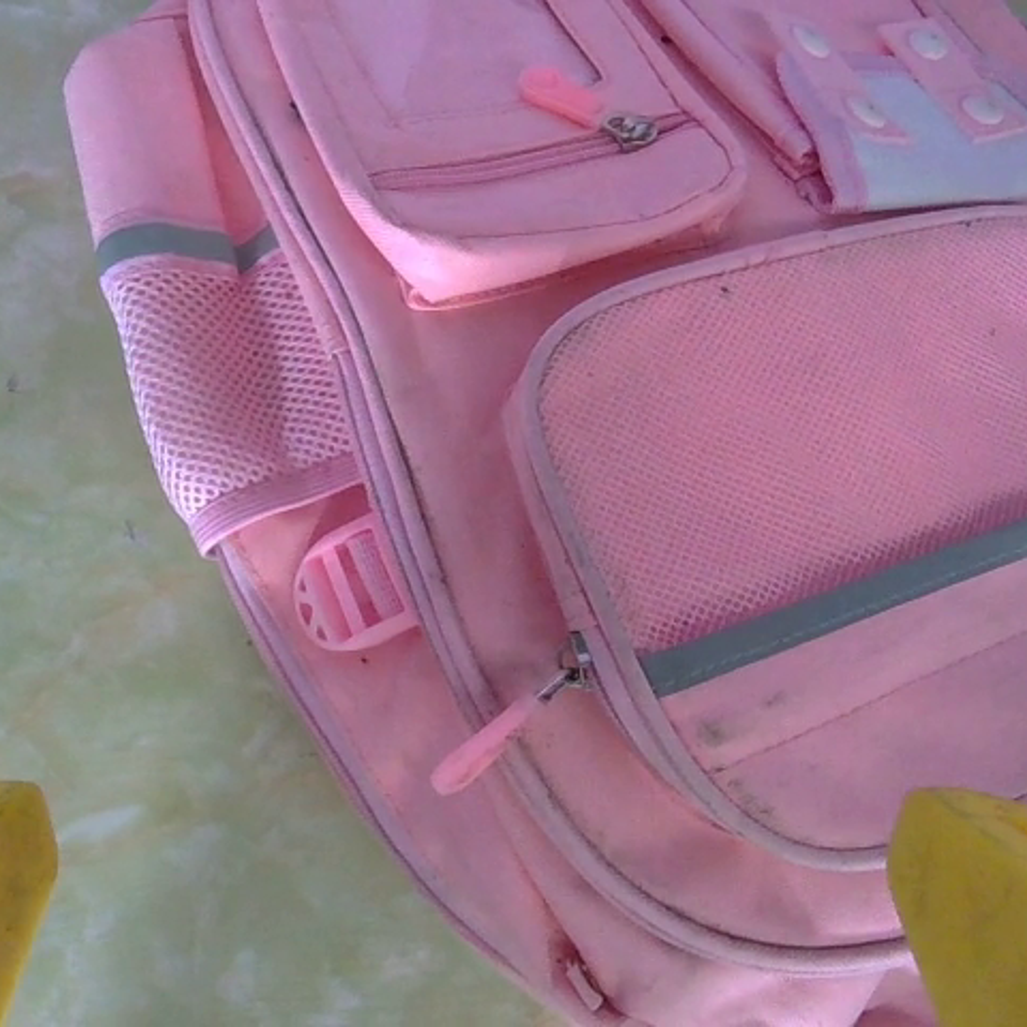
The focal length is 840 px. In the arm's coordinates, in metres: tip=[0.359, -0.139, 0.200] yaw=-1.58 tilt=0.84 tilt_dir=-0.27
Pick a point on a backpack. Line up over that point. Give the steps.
Backpack: at (638, 379)
Where the gripper would land: (306, 767)
Offset right in the image ≈ 0.061 m
Offset up in the image ≈ 0.091 m
Image right, in the arm's axes = (cos(yaw), sin(yaw)) = (cos(-1.58), sin(-1.58)) = (-0.009, -1.000)
Image up, in the arm's axes = (-sin(yaw), cos(yaw)) = (1.000, -0.009)
Move = offset right * image right + offset up * image up = 0.061 * (-0.009, -1.000) + 0.091 * (1.000, -0.009) = (0.090, -0.062) m
Goal = tip + move = (0.359, -0.139) + (0.090, -0.062) = (0.449, -0.201) m
Distance to move = sqrt(0.090^2 + (-0.062)^2) = 0.109 m
Lined up before moving (within 0.02 m)? 0.109 >= 0.02, so no
